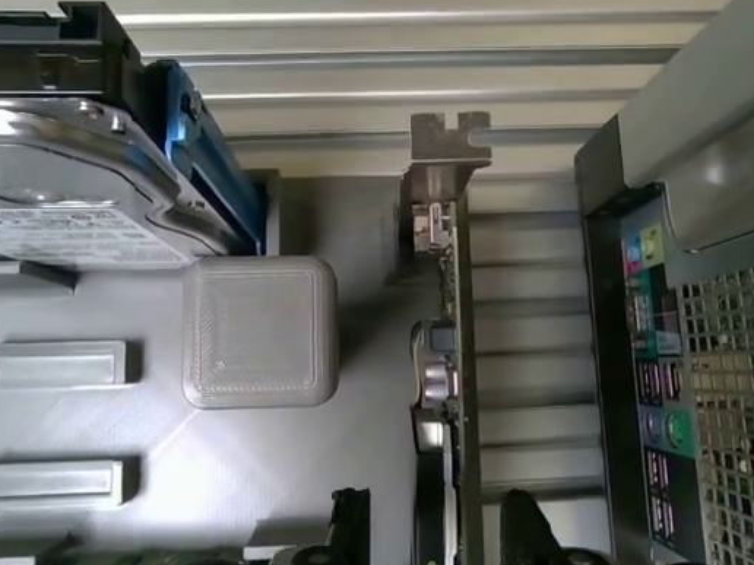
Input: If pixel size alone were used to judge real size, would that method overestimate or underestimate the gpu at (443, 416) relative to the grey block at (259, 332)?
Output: Underestimate
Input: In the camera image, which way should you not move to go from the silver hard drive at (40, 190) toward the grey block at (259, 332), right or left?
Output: Left
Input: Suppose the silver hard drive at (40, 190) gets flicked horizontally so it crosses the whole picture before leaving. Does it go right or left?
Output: Right
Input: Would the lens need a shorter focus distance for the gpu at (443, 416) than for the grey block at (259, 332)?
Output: No
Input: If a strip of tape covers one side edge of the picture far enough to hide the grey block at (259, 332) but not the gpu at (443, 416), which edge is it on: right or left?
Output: Left
